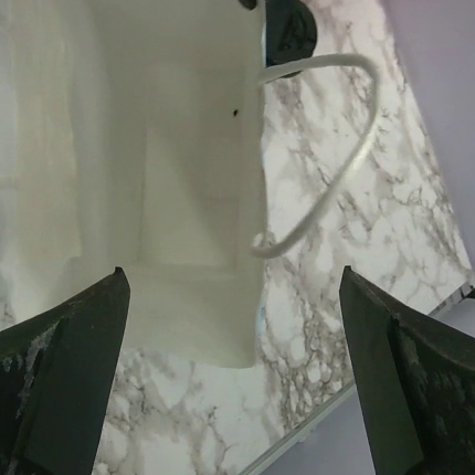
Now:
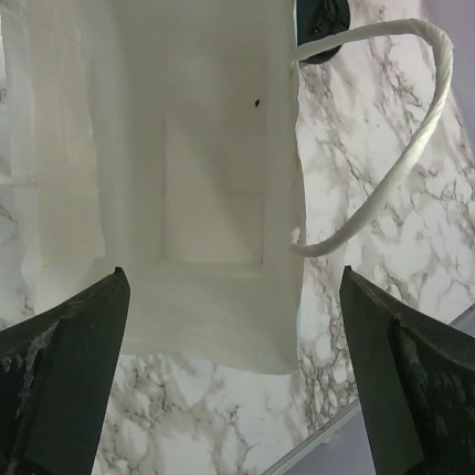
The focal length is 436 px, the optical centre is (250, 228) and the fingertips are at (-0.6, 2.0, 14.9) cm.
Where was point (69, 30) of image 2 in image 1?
[53, 41]
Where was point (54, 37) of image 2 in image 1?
[39, 48]
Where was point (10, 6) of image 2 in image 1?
out of view
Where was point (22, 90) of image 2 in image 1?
[6, 97]
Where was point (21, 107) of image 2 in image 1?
[5, 113]
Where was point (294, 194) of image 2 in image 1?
[260, 200]
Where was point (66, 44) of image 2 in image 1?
[50, 55]
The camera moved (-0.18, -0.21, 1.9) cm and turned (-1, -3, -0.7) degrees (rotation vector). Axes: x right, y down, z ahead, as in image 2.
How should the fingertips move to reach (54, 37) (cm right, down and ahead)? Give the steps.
Same point in image 1: (39, 48)
Lens distortion: small
Without the rotation = (39, 48) rotated by (1, 3, 0.7) degrees = (67, 41)
Disparity in x = 67 - 54 = 13 px
Pixels from centre = 67 - 250 = -183 px
Depth = (focal length * move right - pixels from centre * move ahead) / disparity = (436 * (-0.18) - (-183) * 1.9) / 13 = (-78.48 - (-347.7)) / 13 = 269.22 / 13 = 20.7 cm
Right of the camera ~ -9.5 cm
Down from the camera ~ -9.3 cm
Offset = (right, down, depth) - fingertips = (-9.5, -9.3, 20.7) - (-0.6, 2.0, 14.9) = (-8.9, -11.3, 5.8) cm
Would the fingertips close on that exact spot? no
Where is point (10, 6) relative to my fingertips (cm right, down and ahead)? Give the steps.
Same point in image 1: out of view, so can't triangulate
Depth by eye ~ 19.4 cm
Right of the camera ~ -10.9 cm
Down from the camera ~ -10.1 cm
Offset = (right, down, depth) - fingertips = (-10.9, -10.1, 19.4) - (-0.6, 2.0, 14.9) = (-10.3, -12.1, 4.5) cm
Would the fingertips close on that exact spot? no
